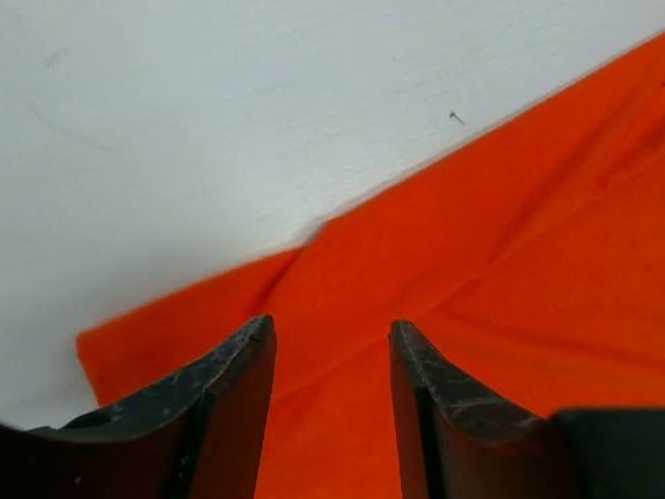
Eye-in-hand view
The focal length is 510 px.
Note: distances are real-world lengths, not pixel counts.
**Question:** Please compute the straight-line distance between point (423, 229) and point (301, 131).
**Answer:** 79 mm

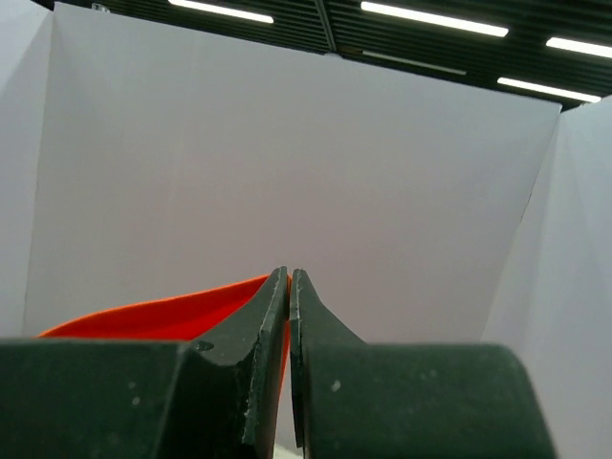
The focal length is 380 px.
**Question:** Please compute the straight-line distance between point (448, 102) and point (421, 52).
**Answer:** 3272 mm

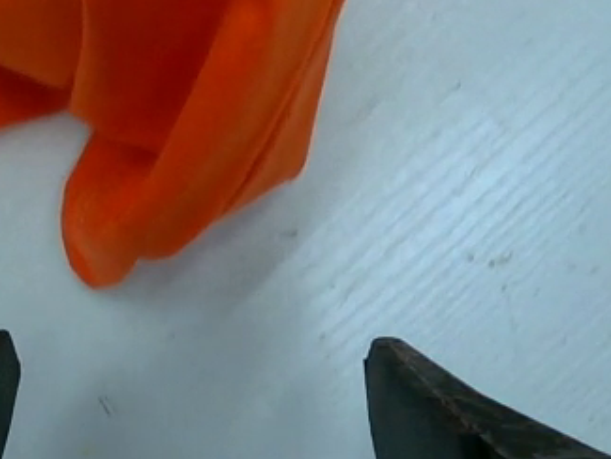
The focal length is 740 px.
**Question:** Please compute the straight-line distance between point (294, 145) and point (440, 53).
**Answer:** 66 mm

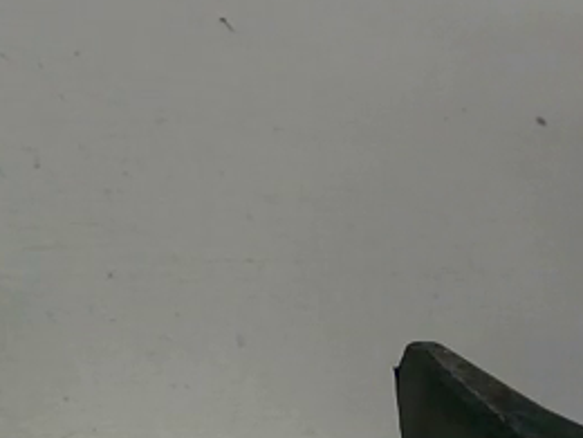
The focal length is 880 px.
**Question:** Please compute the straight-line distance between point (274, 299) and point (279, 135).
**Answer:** 92 mm

